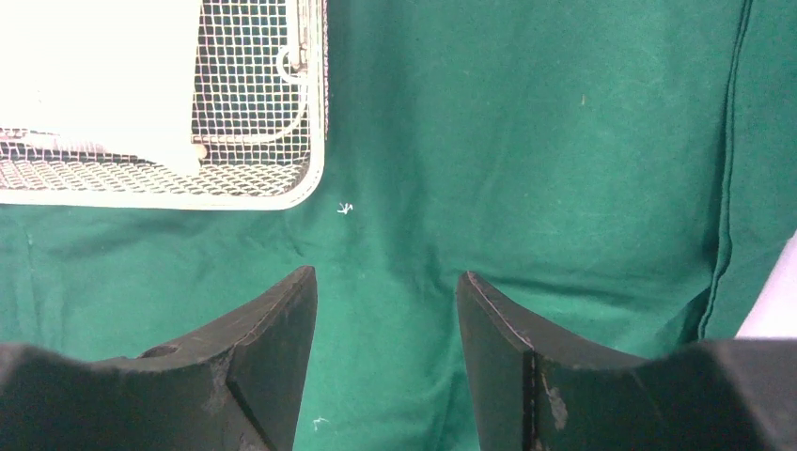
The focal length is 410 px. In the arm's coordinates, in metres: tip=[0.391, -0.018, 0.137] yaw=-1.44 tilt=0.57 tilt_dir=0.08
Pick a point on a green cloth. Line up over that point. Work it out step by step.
Green cloth: at (563, 147)
Going straight down, the gripper lands at: (381, 203)
Gap right in the picture ~ 0.115 m
Gap up in the picture ~ 0.035 m
Picture right, in the arm's axes = (cos(yaw), sin(yaw)) = (cos(-1.44), sin(-1.44)) = (0.130, -0.991)
Picture up, in the arm's axes = (-sin(yaw), cos(yaw)) = (0.991, 0.130)
Move = gap right * picture right + gap up * picture up = 0.115 * (0.130, -0.991) + 0.035 * (0.991, 0.130) = (0.050, -0.109) m
Goal = tip + move = (0.391, -0.018) + (0.050, -0.109) = (0.441, -0.127) m
Length of the move = sqrt(0.050**2 + (-0.109)**2) = 0.120 m
Already lined up (within 0.02 m)? 0.120 >= 0.02, so no
